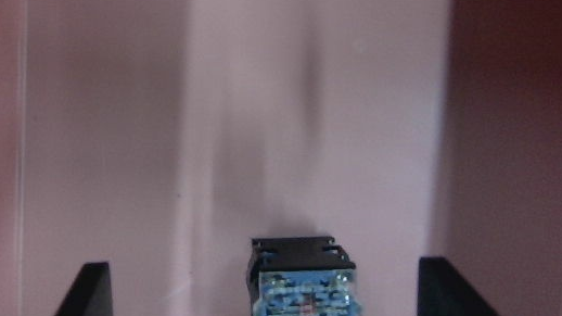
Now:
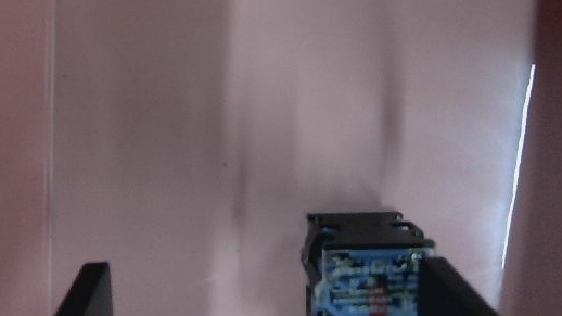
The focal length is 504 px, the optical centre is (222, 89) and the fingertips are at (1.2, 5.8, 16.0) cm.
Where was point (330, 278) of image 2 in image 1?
[266, 297]
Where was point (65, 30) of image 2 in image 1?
[35, 79]
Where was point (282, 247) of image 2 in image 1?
[230, 269]
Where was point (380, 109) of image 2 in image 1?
[315, 146]
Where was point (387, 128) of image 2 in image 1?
[322, 164]
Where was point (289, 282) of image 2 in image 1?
[236, 301]
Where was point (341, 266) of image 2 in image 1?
[275, 286]
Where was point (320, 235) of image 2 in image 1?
[260, 258]
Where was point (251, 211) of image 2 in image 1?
[203, 237]
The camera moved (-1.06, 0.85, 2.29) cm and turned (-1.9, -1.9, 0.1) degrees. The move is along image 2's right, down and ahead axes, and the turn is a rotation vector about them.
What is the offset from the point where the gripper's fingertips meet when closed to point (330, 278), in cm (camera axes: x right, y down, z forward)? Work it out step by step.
In image 1: (266, 297)
Lens distortion: small
With the camera's turn undone = (266, 297) rotated by (1.9, 1.9, -0.1) degrees = (283, 278)
Parallax in x = 283 − 330 = -47 px
Pixels from centre = 283 − 222 = 61 px
Depth = (focal length × move right − pixels from centre × move ahead) / parallax = (504 × (-1.06) − 61 × 2.29) / (-47) = (-534.24 − 139.69) / (-47) = -673.93 / (-47) = 14.3 cm
Right of the camera = (x − centre x) × depth / focal length = (330 − 222) × 14.3 / 504 = 3.1 cm
Down from the camera = (y − centre y) × depth / focal length = (278 − 89) × 14.3 / 504 = 5.4 cm
Offset = (right, down, depth) − fingertips = (3.1, 5.4, 14.3) − (1.2, 5.8, 16.0) = (1.9, -0.4, -1.7) cm
Between the fingers? yes
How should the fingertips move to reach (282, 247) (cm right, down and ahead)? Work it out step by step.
In image 1: (230, 269)
Lens distortion: small
With the camera's turn undone = (230, 269) rotated by (1.9, 1.9, -0.1) degrees = (247, 251)
Parallax in x = 247 − 282 = -35 px
Pixels from centre = 247 − 222 = 25 px
Depth = (focal length × move right − pixels from centre × move ahead) / parallax = (504 × (-1.06) − 25 × 2.29) / (-35) = (-534.24 − 57.25) / (-35) = -591.49 / (-35) = 16.9 cm
Right of the camera = (x − centre x) × depth / focal length = (282 − 222) × 16.9 / 504 = 2.0 cm
Down from the camera = (y − centre y) × depth / focal length = (247 − 89) × 16.9 / 504 = 5.3 cm
Offset = (right, down, depth) − fingertips = (2.0, 5.3, 16.9) − (1.2, 5.8, 16.0) = (0.8, -0.5, 0.9) cm
Between the fingers? maybe
